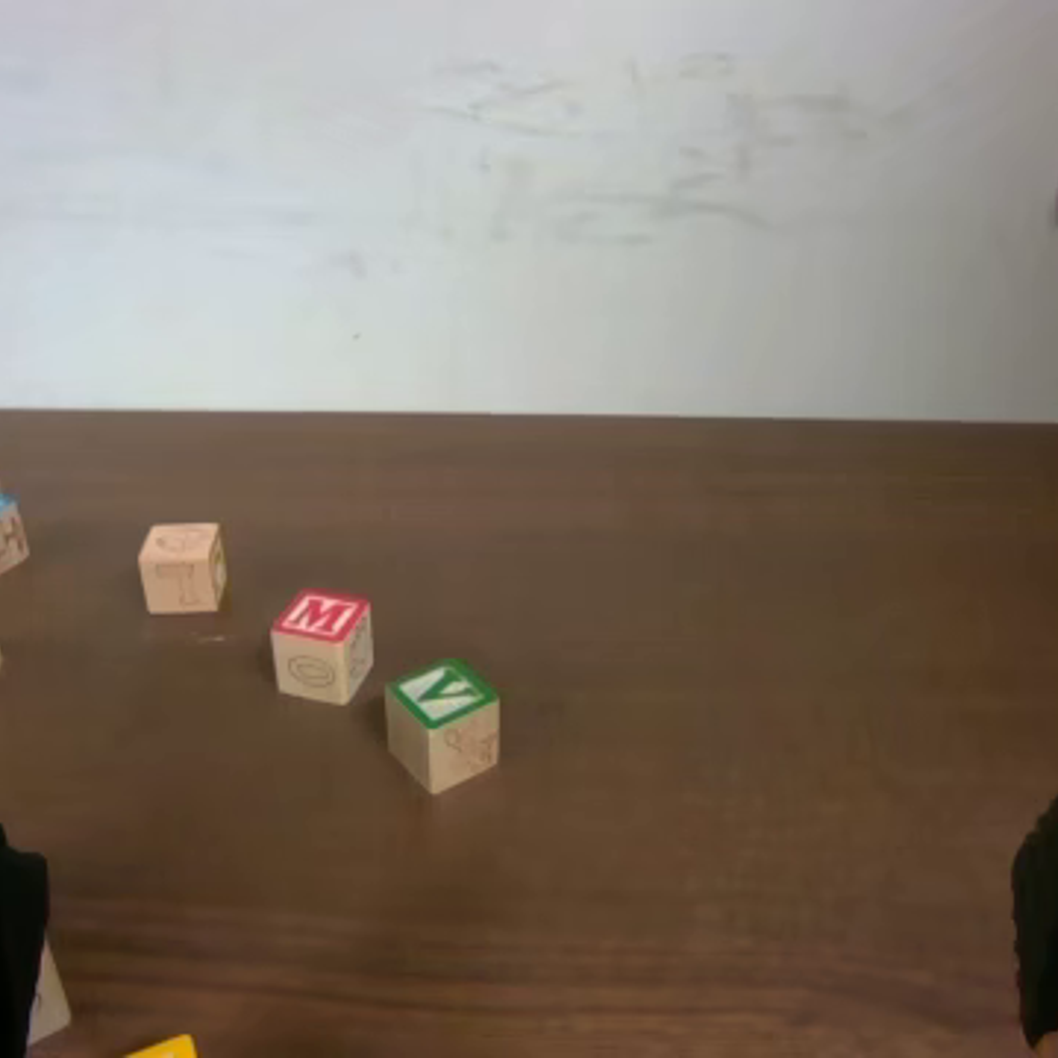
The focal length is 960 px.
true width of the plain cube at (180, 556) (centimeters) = 3.5
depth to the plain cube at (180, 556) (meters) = 0.413
